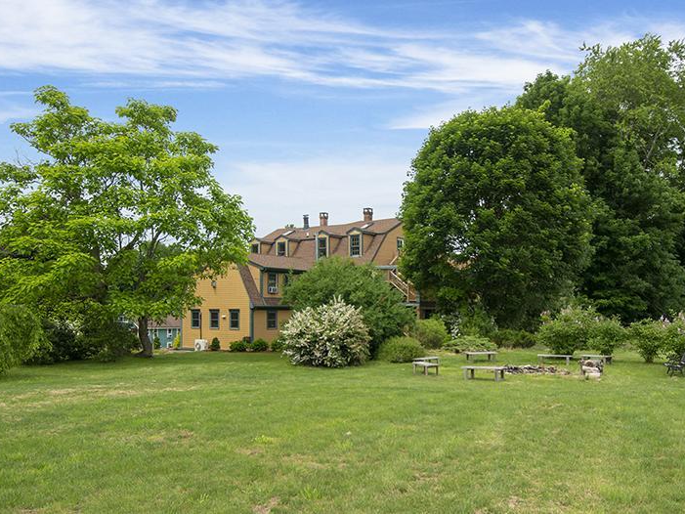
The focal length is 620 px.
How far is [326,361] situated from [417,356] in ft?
12.8

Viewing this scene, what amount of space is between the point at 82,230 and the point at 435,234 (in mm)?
17345

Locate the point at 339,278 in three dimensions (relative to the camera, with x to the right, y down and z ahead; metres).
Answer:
(-0.12, 0.97, 27.34)

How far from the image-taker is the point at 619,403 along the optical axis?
43.3ft

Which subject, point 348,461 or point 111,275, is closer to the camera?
point 348,461

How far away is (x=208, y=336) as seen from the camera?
4001cm

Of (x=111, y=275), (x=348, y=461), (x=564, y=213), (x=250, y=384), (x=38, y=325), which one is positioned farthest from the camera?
(x=564, y=213)

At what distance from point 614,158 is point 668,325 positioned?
20.1 m

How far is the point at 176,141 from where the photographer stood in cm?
3140

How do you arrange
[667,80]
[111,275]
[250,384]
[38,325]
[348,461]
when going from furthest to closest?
1. [667,80]
2. [111,275]
3. [38,325]
4. [250,384]
5. [348,461]

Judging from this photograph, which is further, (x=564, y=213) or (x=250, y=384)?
(x=564, y=213)

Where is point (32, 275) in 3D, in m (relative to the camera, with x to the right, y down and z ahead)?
(-12.98, 0.76, 26.49)

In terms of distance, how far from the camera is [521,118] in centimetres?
3372

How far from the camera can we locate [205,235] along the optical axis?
28922 mm

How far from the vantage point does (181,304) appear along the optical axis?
28.2 meters

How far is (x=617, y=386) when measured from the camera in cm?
1638

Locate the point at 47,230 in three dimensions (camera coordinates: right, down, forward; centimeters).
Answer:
(-1218, -111, 2605)

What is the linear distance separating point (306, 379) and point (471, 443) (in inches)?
389

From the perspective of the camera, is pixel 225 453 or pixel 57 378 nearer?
pixel 225 453

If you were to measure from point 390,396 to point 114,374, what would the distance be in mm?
11699

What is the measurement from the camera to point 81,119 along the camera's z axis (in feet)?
96.6

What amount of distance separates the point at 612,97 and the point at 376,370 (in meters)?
28.5

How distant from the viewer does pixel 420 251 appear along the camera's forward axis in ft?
111
